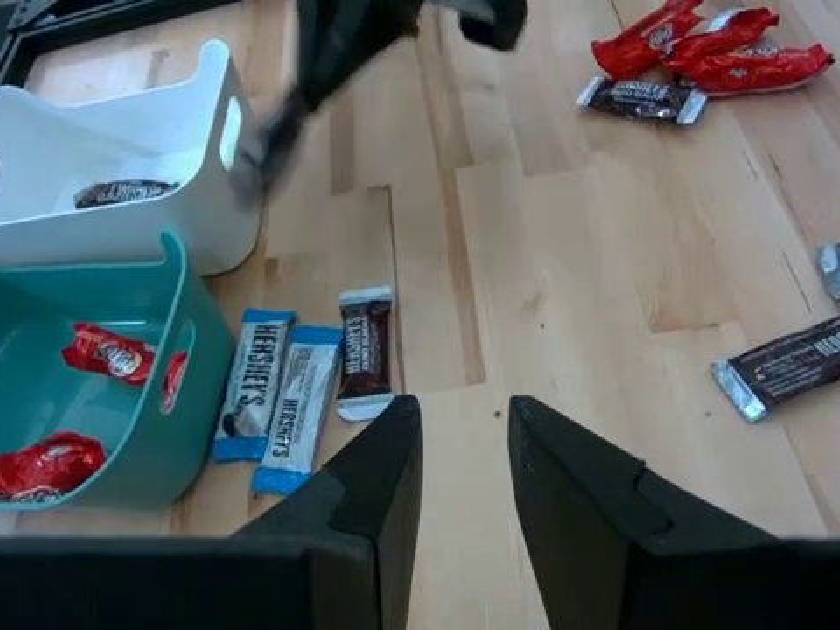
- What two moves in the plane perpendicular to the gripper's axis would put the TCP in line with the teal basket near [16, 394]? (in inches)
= 10.4 left and 4.3 down
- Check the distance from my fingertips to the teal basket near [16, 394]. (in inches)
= 14.2
